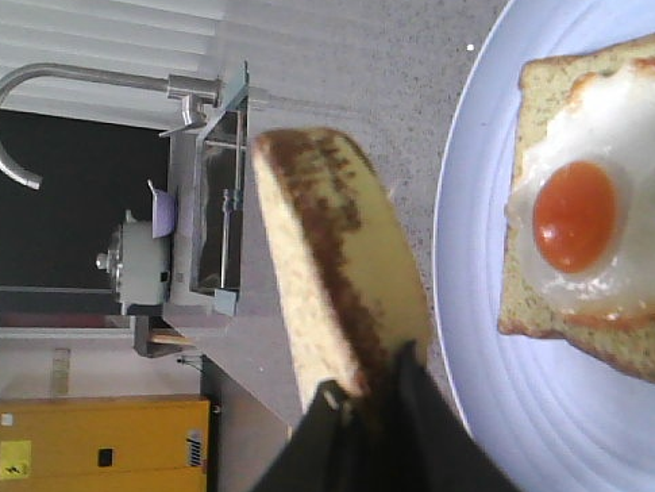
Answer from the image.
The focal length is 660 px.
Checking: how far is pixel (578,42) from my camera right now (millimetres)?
270 millimetres
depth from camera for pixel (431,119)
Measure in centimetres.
41.3 centimetres
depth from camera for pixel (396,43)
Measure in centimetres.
47.3 centimetres
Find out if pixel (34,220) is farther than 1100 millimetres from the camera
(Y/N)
Y
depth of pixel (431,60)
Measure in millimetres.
418 millimetres
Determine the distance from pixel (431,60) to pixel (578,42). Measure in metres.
0.157 metres
